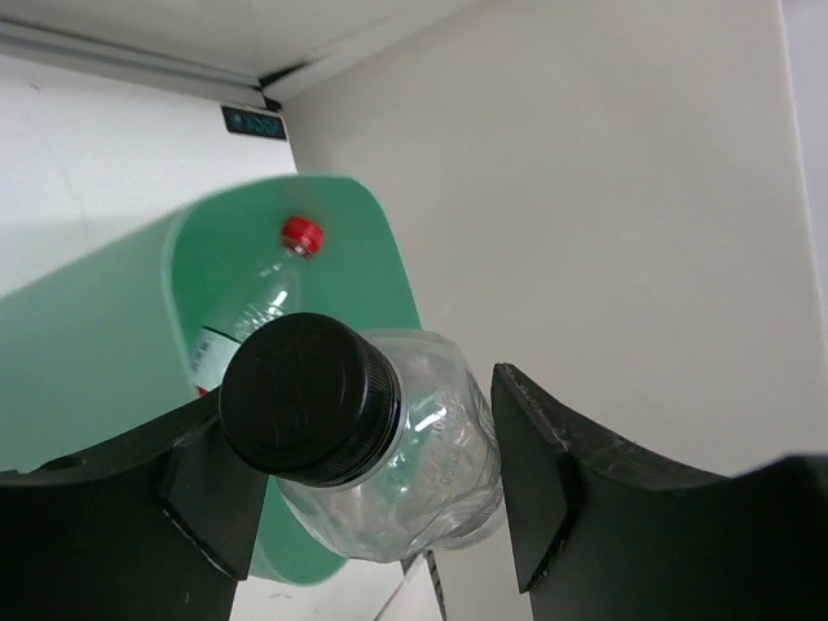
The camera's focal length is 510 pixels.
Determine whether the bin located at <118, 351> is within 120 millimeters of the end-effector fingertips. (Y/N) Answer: N
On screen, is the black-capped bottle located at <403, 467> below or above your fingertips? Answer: below
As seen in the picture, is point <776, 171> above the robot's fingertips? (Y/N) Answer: Y
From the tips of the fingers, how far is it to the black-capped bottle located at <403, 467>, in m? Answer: 0.036 meters
